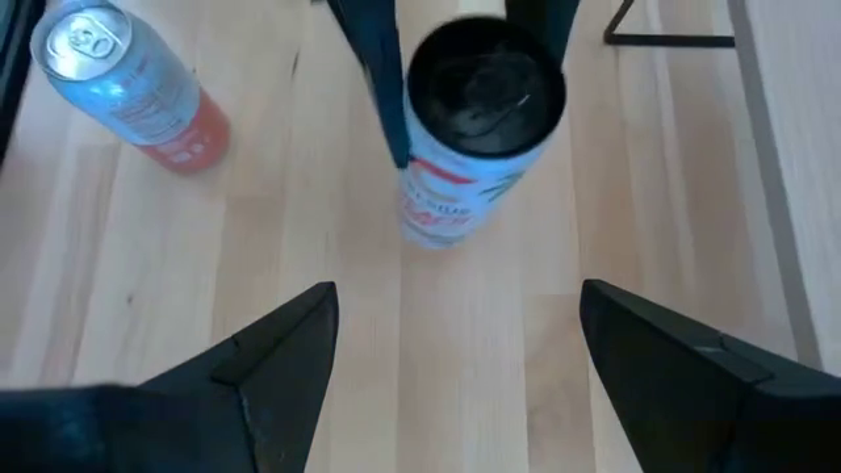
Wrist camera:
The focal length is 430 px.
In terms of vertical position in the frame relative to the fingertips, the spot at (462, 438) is further down.
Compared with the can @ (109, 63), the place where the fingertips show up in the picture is lower.
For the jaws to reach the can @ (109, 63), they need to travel 18 cm to the left, 6 cm up and 16 cm forward.
